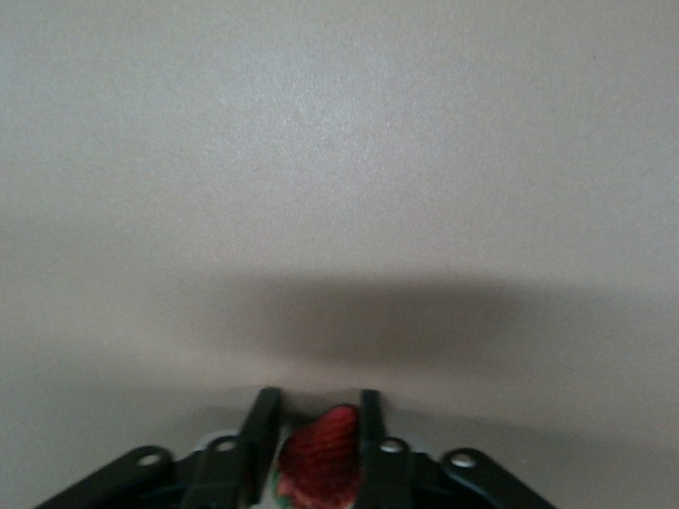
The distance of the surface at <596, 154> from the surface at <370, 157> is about 76 millimeters.
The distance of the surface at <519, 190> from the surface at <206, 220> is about 110 millimeters.
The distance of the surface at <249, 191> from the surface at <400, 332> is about 74 millimeters.
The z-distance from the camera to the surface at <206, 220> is 148 millimeters.
